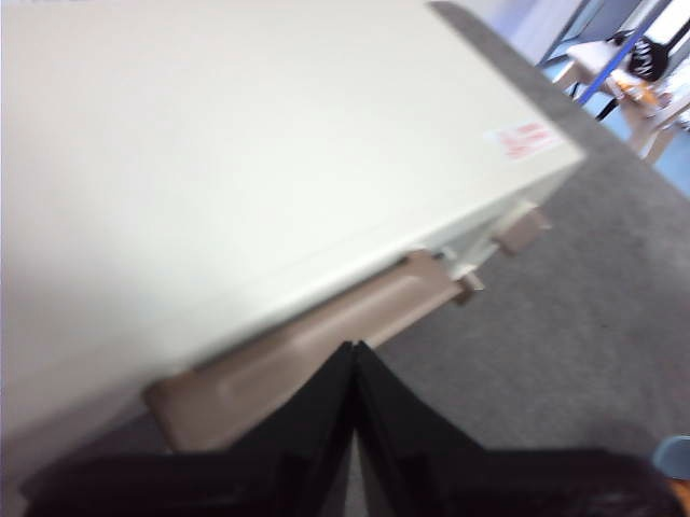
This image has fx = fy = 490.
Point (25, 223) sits 16.6 centimetres from the camera.
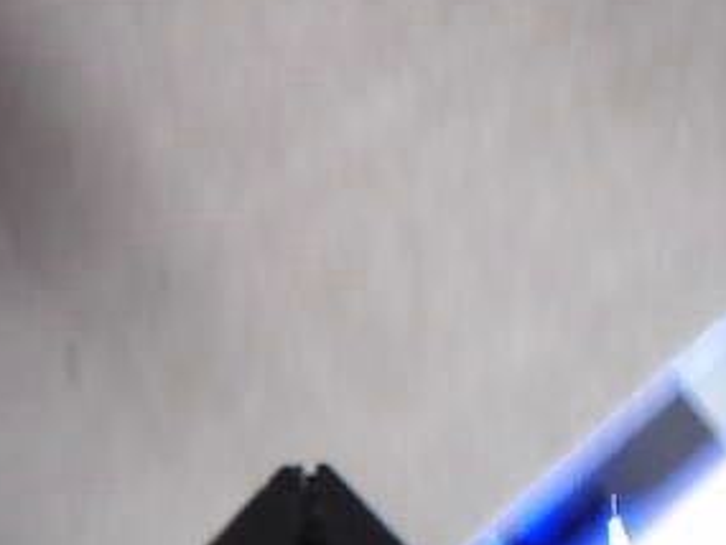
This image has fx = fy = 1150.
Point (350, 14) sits 35.3 centimetres from the camera.
